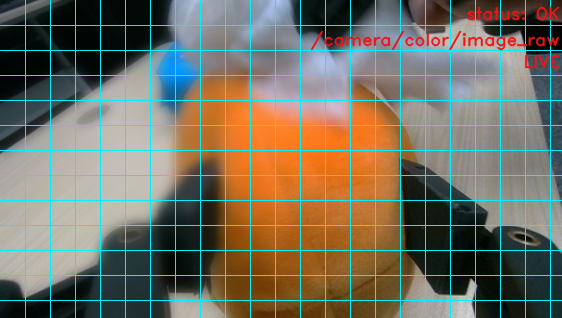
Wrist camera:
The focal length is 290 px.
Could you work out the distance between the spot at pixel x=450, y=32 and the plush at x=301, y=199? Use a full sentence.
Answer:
Taking depth into account, the spot at pixel x=450, y=32 and the plush at x=301, y=199 are 375 millimetres apart.
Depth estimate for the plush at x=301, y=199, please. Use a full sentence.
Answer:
Along the camera's viewing axis, the plush at x=301, y=199 is 75 millimetres out.
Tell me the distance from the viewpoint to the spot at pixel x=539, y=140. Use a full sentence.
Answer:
In this image, the depth of the spot at pixel x=539, y=140 is roughly 204 millimetres.
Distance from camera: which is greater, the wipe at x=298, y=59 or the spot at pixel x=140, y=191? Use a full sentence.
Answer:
Of the wipe at x=298, y=59 and the spot at pixel x=140, y=191, the one sitting further away is the spot at pixel x=140, y=191.
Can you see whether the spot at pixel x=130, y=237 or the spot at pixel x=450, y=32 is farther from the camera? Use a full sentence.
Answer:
As for the spot at pixel x=130, y=237 and the spot at pixel x=450, y=32, the farther away is the spot at pixel x=450, y=32.
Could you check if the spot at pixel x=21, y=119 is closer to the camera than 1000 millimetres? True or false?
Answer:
False
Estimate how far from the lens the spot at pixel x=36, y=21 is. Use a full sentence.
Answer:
Looking through the camera, the spot at pixel x=36, y=21 is about 1493 millimetres away.
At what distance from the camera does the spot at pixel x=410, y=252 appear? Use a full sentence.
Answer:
The scene depth at the spot at pixel x=410, y=252 is 84 millimetres.
